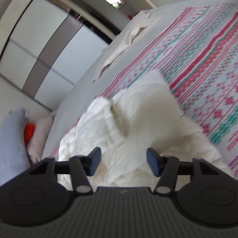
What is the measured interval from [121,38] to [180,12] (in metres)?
0.576

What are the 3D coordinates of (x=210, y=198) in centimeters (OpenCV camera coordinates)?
(4.0, 3.5, 4.2)

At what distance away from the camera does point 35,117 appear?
2.064 m

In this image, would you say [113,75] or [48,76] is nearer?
[113,75]

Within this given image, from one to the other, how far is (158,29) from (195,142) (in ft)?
1.868

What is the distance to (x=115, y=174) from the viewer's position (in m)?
0.205

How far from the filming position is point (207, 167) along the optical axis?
0.237 feet

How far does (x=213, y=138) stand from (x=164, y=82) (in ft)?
0.423

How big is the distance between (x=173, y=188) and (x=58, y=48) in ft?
7.449

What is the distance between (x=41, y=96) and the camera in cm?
223.2

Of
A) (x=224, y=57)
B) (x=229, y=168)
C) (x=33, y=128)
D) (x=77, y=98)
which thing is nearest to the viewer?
(x=229, y=168)

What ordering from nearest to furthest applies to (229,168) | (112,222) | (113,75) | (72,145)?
(112,222)
(229,168)
(72,145)
(113,75)

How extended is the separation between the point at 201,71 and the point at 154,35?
0.382 meters

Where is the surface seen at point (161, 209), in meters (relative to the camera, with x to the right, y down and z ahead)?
(0.017, 0.036, 0.043)

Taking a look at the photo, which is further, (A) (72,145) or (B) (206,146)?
(A) (72,145)

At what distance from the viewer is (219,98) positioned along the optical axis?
0.160m

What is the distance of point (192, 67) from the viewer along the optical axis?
0.779 feet

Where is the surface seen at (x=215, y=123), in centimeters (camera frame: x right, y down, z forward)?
(13.1, 0.7, 15.2)

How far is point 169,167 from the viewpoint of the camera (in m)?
0.077

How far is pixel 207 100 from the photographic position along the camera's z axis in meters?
0.177

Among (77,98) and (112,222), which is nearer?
(112,222)

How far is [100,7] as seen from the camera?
2.663 meters

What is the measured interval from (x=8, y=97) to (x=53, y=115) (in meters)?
1.225
